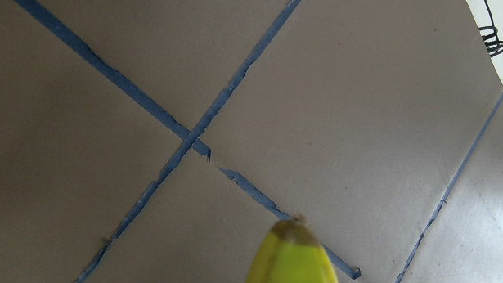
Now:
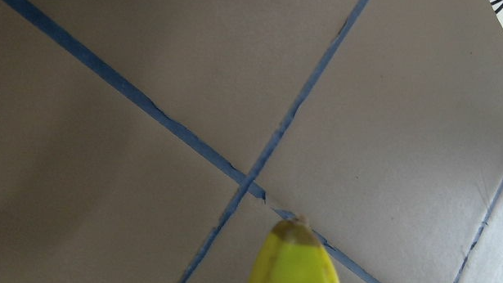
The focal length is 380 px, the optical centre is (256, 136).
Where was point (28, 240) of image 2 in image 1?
out of view
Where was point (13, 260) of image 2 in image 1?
out of view
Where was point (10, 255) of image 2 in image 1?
out of view
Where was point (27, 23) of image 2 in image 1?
out of view
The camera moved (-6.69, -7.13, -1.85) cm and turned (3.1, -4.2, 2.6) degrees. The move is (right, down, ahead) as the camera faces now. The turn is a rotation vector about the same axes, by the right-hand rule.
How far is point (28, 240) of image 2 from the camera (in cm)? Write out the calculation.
In image 1: out of view, so can't triangulate
Depth by eye: about 25.5 cm
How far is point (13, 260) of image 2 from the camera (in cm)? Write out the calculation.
In image 1: out of view, so can't triangulate
Depth by eye: about 25.2 cm
